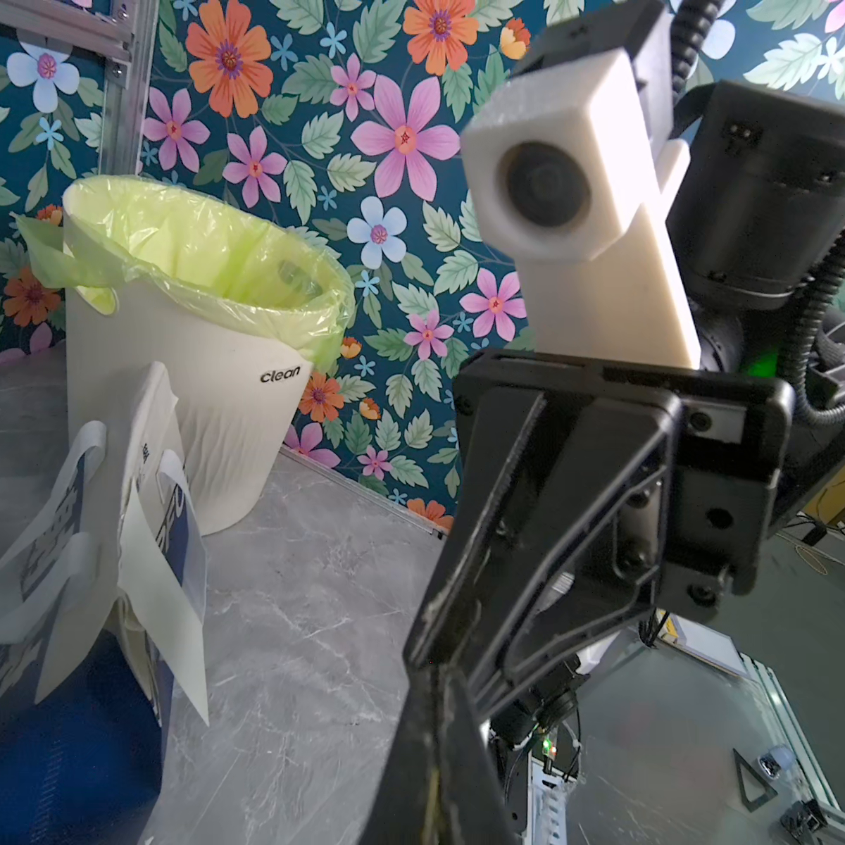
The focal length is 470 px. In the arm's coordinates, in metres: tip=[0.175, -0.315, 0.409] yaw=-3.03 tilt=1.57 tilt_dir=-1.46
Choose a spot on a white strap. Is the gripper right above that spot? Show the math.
White strap: at (10, 614)
Where the gripper would land: below the picture
Gap right in the picture ≈ -0.183 m
Gap up in the picture ≈ 0.141 m
Picture right, in the arm's axes = (cos(yaw), sin(yaw)) = (cos(-3.03), sin(-3.03)) = (-0.994, -0.111)
Picture up, in the arm's axes = (-sin(yaw), cos(yaw)) = (0.111, -0.994)
Move = gap right × picture right + gap up × picture up = -0.183 × (-0.994, -0.111) + 0.141 × (0.111, -0.994) = (0.198, -0.120) m
Target = tip + move = (0.175, -0.315) + (0.198, -0.120) = (0.373, -0.435) m
Length of the move = √(0.198² + (-0.120)²) = 0.232 m
Lined up (within 0.02 m)? 0.232 ≥ 0.02, so no
